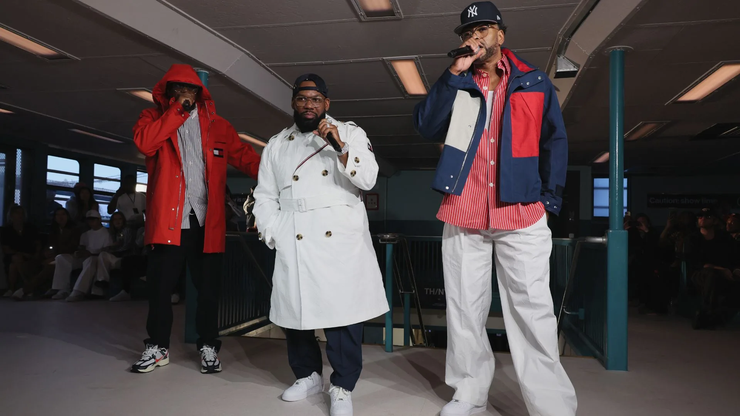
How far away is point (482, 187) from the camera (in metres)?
2.59

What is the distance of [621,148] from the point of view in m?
3.89

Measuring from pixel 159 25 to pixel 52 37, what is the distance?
1.34m

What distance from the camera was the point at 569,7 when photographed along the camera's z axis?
4.64 m

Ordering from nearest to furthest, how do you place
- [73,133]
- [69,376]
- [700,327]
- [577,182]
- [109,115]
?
[69,376]
[700,327]
[109,115]
[73,133]
[577,182]

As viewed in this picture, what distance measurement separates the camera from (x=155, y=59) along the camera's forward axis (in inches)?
229

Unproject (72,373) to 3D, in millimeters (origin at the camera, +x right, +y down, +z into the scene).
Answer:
(-1806, 1007, 3367)

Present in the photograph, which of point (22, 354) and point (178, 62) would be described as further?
point (178, 62)

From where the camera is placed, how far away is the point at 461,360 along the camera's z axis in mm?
2631

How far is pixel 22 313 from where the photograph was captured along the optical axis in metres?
5.83

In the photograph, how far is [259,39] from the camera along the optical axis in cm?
550

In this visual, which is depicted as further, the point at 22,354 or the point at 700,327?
the point at 700,327

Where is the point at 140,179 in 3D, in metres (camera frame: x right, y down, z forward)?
(-6.91, -0.85, 16.70)

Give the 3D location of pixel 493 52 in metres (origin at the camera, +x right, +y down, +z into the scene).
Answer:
(0.56, -0.71, 2.52)

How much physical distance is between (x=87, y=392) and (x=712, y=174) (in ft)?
57.4

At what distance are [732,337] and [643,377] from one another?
2.31m

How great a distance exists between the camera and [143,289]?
7242 millimetres

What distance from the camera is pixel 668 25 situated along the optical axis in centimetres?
461

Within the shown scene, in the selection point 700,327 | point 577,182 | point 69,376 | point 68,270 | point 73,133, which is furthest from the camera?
point 577,182

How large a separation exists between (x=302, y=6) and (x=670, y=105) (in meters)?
5.84

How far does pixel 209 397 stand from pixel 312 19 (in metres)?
3.39

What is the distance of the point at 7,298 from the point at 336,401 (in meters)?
6.60
